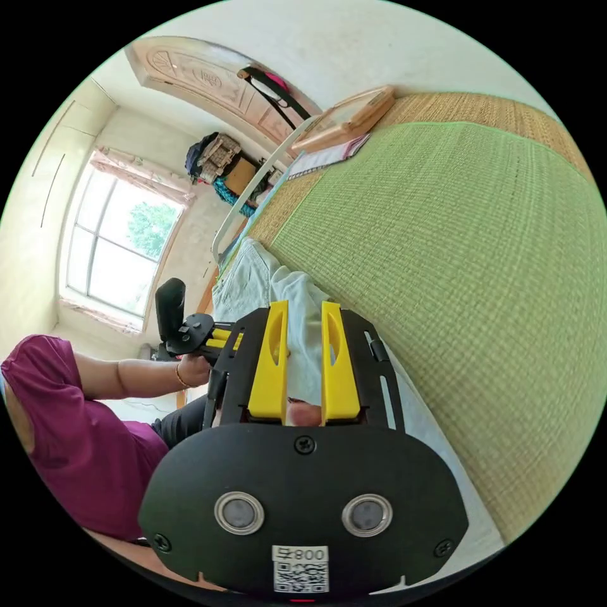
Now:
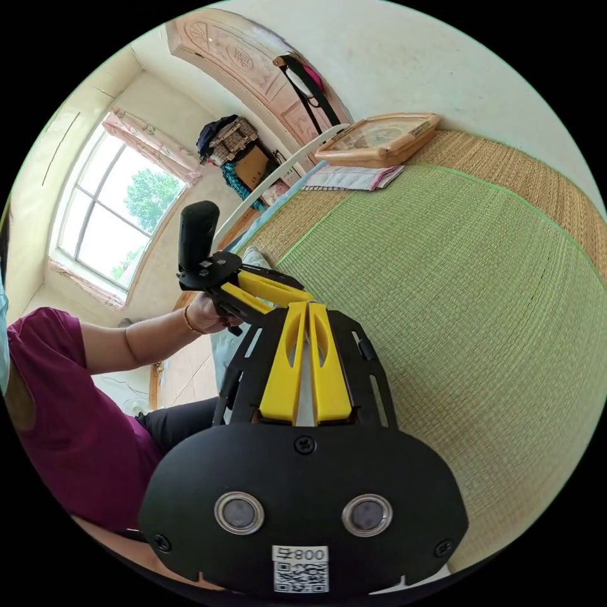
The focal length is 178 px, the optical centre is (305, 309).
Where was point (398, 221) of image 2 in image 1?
[370, 174]
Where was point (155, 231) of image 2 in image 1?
[161, 257]
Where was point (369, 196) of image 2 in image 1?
[343, 165]
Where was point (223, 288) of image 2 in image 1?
moved
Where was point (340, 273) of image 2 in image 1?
[325, 230]
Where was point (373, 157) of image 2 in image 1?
[339, 132]
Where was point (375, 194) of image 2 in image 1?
[347, 162]
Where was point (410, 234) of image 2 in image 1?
[381, 180]
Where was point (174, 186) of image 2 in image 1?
[172, 214]
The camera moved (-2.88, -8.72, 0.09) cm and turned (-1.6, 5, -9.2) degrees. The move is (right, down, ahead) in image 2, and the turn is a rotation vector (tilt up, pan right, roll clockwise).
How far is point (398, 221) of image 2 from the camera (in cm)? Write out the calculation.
Match in image 1: (370, 174)
Lens distortion: too large to triangulate
Estimated depth ≈ 27.9 cm
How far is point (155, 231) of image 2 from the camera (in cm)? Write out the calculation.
Match in image 1: (161, 257)
Lens distortion: too large to triangulate
Estimated depth ≈ 191.9 cm
